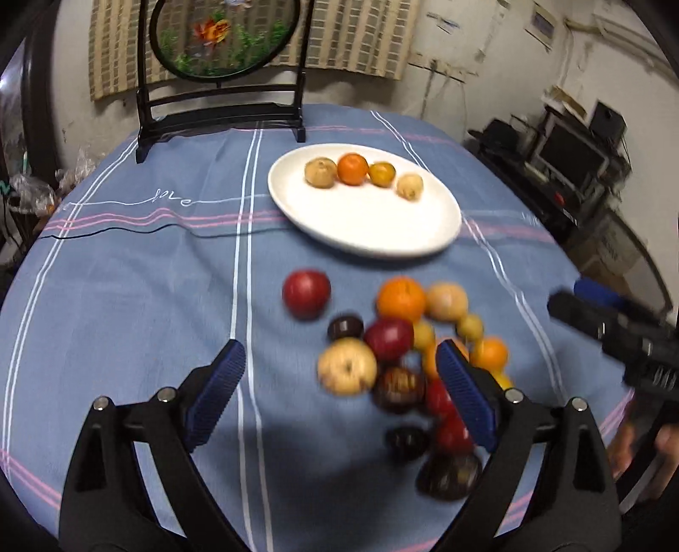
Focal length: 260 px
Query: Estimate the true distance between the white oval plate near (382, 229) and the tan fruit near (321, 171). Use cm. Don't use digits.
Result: Eleven centimetres
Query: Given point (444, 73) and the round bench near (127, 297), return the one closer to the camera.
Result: The round bench near (127, 297)
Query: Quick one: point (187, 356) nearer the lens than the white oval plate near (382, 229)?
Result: Yep
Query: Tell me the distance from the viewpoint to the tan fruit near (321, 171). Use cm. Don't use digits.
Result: Thirty-two centimetres
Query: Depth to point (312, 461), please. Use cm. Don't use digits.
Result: Fourteen centimetres
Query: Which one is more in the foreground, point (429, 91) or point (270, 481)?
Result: Point (270, 481)
